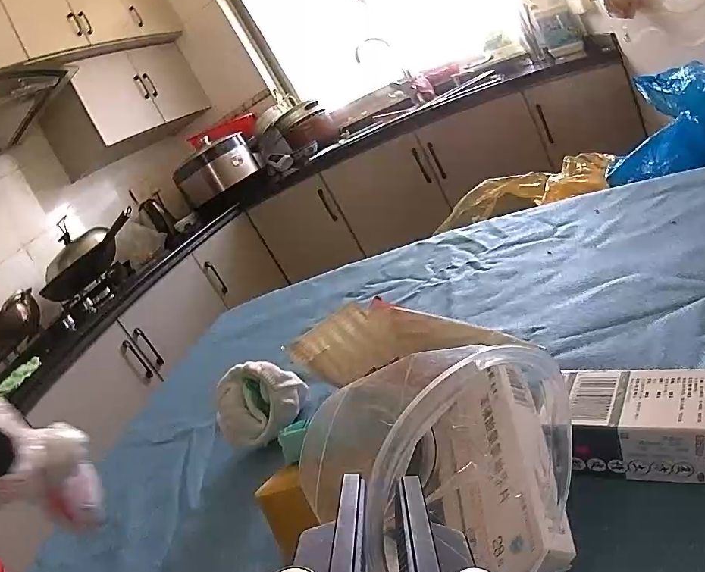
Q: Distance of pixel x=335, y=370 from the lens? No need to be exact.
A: 22 cm.
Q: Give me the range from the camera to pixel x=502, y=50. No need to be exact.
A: 173 cm.
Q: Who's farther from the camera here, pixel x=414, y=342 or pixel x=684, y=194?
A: Pixel x=684, y=194.
